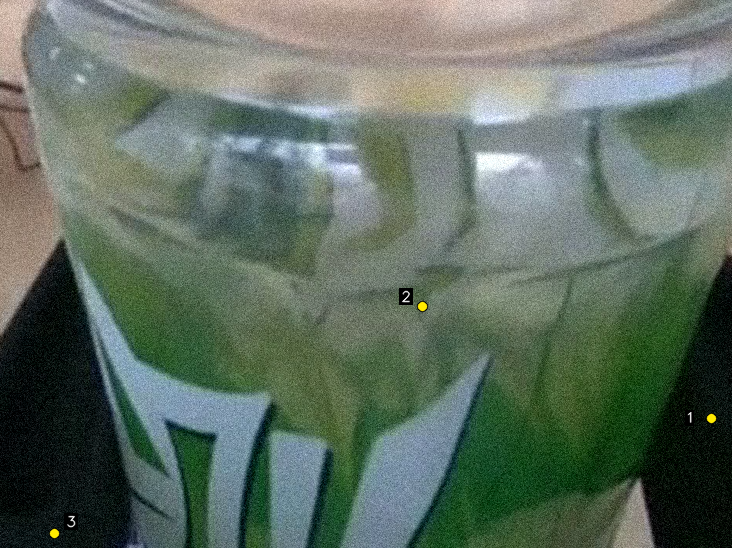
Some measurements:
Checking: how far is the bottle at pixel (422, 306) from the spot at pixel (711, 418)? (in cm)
Roughly 3.2 centimetres.
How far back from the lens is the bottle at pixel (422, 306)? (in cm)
Roughly 7.7 centimetres.
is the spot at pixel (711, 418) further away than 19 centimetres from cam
No.
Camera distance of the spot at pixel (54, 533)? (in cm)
Roughly 8.0 centimetres.
